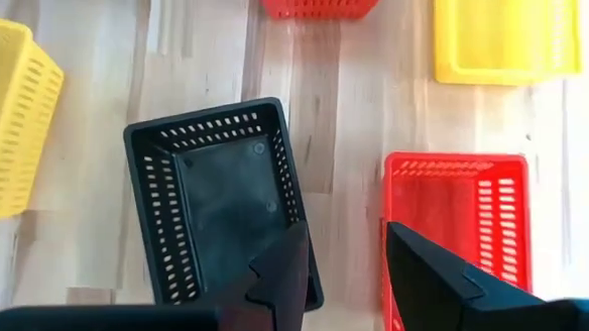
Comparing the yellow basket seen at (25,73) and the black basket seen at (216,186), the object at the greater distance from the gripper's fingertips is the yellow basket.
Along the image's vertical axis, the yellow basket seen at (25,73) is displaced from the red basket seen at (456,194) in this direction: up.
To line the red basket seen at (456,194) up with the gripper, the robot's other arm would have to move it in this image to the left.
